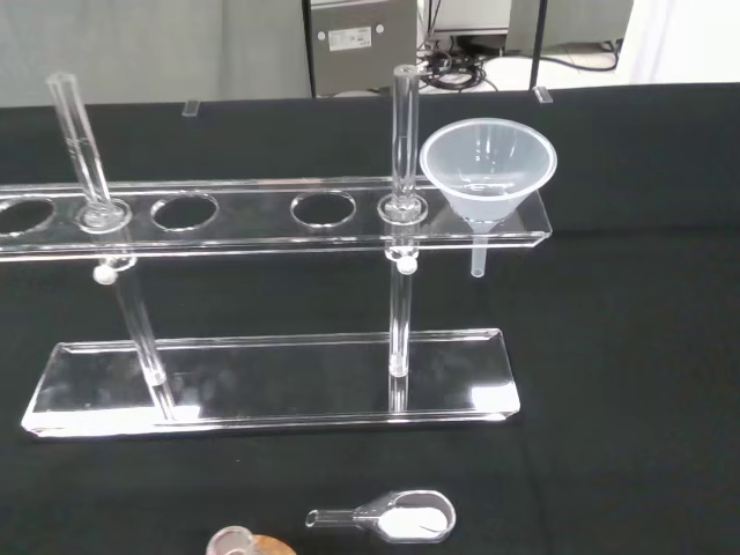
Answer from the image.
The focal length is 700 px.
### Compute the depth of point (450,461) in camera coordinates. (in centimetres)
around 55.4 centimetres

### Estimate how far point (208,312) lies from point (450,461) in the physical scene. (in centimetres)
around 27.4 centimetres

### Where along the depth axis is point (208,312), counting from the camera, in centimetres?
around 67.7 centimetres

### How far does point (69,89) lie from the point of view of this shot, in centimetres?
around 43.3 centimetres

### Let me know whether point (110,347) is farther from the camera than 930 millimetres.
no

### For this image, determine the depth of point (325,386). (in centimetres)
around 60.6 centimetres

